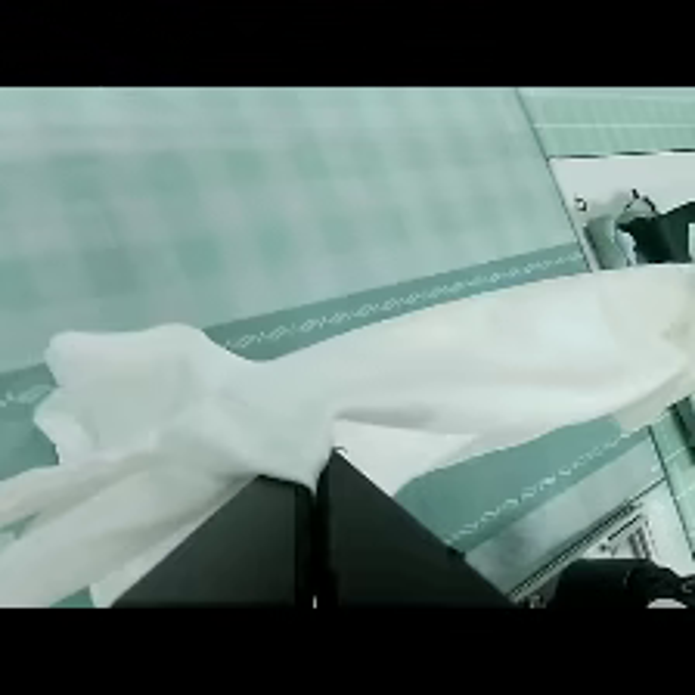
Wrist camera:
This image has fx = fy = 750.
For this image, determine the depth of pixel [622, 522]. [mm] -> 836
For this image, determine the depth of pixel [482, 125]. [mm] -> 888
For this image, determine the depth of pixel [113, 280]. [mm] -> 541
